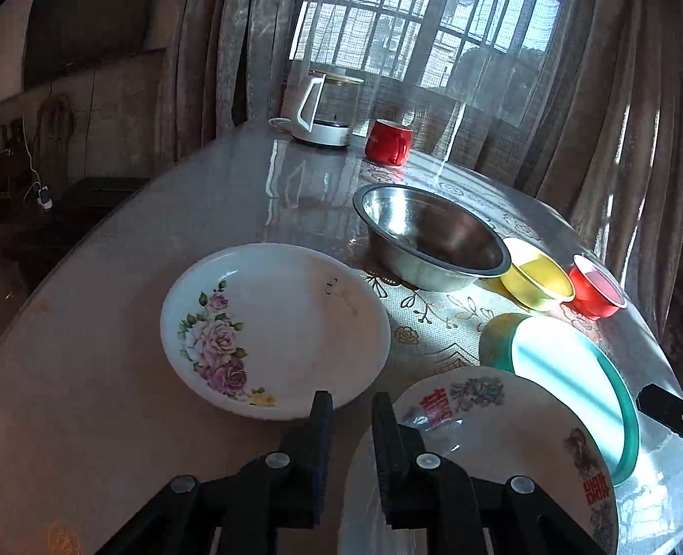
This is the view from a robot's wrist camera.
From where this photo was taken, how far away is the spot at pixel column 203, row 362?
177 mm.

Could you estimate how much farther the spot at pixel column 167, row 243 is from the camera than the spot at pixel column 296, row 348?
67 mm.

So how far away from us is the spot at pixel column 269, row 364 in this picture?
192 mm.

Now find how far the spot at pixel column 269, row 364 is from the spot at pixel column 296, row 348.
25 mm.

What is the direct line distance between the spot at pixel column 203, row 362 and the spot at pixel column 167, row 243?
160 mm.

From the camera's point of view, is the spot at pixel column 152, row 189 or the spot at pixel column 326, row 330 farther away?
The spot at pixel column 152, row 189.

